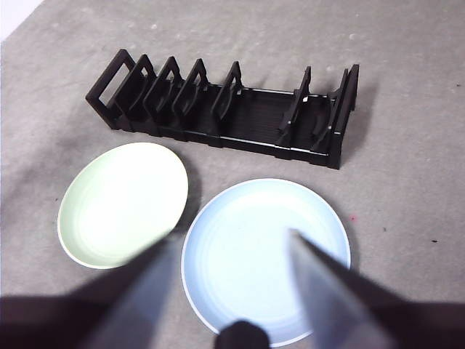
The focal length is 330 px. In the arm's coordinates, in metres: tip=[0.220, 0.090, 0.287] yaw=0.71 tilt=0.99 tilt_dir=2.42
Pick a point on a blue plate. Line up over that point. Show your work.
Blue plate: pixel (237, 274)
Where the gripper would land: (286, 341)
Error right in the picture ≈ -0.054 m
Error up in the picture ≈ 0.073 m
Picture right, in the arm's axes = (cos(yaw), sin(yaw)) = (cos(0.71), sin(0.71)) = (0.758, 0.652)
Picture up, in the arm's axes = (-sin(yaw), cos(yaw)) = (-0.652, 0.758)
Move = error right * picture right + error up * picture up = -0.054 * (0.758, 0.652) + 0.073 * (-0.652, 0.758) = (-0.089, 0.020) m
Goal = tip + move = (0.220, 0.090) + (-0.089, 0.020) = (0.131, 0.110) m
Length of the move = sqrt((-0.089)^2 + 0.020^2) = 0.091 m
Lined up already (within 0.02 m)? 0.091 >= 0.02, so no
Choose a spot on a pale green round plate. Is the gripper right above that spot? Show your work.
Pale green round plate: pixel (123, 203)
Where the gripper would land: (286, 341)
Error right in the picture ≈ -0.231 m
Error up in the picture ≈ 0.192 m
Picture right, in the arm's axes = (cos(yaw), sin(yaw)) = (cos(0.71), sin(0.71)) = (0.758, 0.652)
Picture up, in the arm's axes = (-sin(yaw), cos(yaw)) = (-0.652, 0.758)
Move = error right * picture right + error up * picture up = -0.231 * (0.758, 0.652) + 0.192 * (-0.652, 0.758) = (-0.300, -0.005) m
Goal = tip + move = (0.220, 0.090) + (-0.300, -0.005) = (-0.080, 0.085) m
Length of the move = sqrt((-0.300)^2 + (-0.005)^2) = 0.300 m
Lined up (within 0.02 m)? 0.300 >= 0.02, so no
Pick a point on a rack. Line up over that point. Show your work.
Rack: pixel (299, 125)
Where the gripper would land: (286, 341)
Error right in the picture ≈ 0.043 m
Error up in the picture ≈ 0.282 m
Picture right, in the arm's axes = (cos(yaw), sin(yaw)) = (cos(0.71), sin(0.71)) = (0.758, 0.652)
Picture up, in the arm's axes = (-sin(yaw), cos(yaw)) = (-0.652, 0.758)
Move = error right * picture right + error up * picture up = 0.043 * (0.758, 0.652) + 0.282 * (-0.652, 0.758) = (-0.151, 0.242) m
Goal = tip + move = (0.220, 0.090) + (-0.151, 0.242) = (0.069, 0.332) m
Length of the move = sqrt((-0.151)^2 + 0.242^2) = 0.285 m
Lined up already (within 0.02 m)? 0.285 >= 0.02, so no
